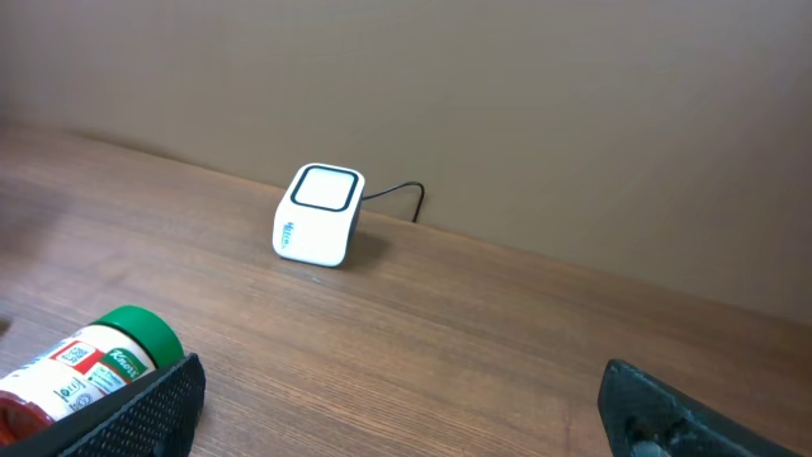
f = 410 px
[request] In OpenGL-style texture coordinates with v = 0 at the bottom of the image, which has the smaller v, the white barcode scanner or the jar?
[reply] the jar
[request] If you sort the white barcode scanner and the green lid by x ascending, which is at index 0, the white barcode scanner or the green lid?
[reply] the green lid
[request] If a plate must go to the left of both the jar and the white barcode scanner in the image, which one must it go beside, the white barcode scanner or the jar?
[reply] the jar
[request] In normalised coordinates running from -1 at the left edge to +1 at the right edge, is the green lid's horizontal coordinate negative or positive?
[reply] negative
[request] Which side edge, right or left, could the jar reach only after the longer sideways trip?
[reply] right
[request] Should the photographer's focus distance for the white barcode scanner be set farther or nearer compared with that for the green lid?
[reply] farther
